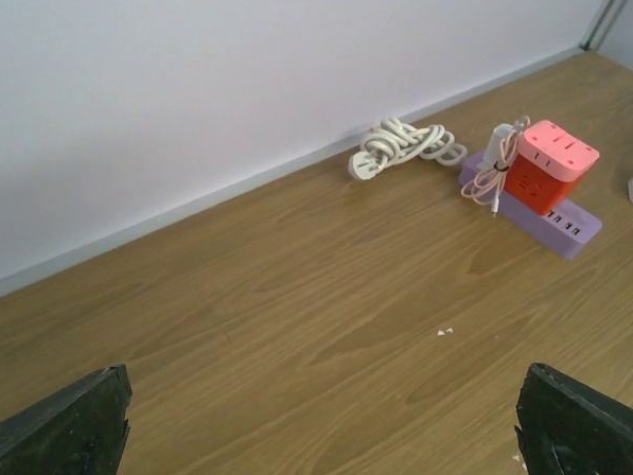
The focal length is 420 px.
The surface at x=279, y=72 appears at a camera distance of 421 mm.
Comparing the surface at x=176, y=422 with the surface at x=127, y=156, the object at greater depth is the surface at x=127, y=156.
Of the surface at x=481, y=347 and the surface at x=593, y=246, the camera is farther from the surface at x=593, y=246.
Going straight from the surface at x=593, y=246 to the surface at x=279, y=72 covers 393 mm.
